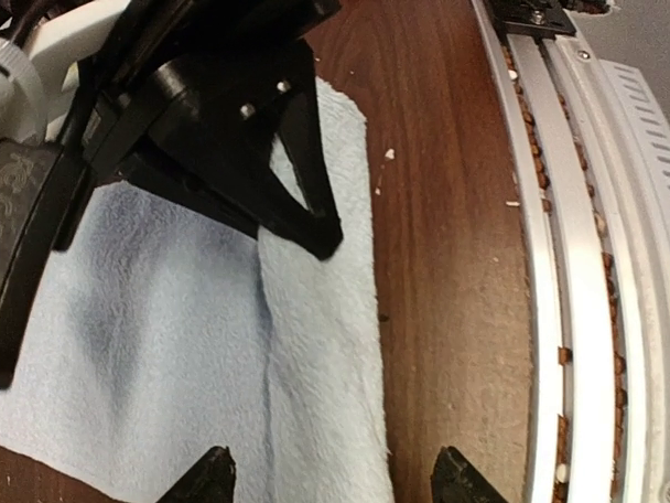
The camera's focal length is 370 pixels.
Depth-wise, along the approach, the light blue towel @ [182, 336] lies in front of the fingers by seven centimetres.
For alignment with the light blue towel @ [182, 336], the direction of travel is left.
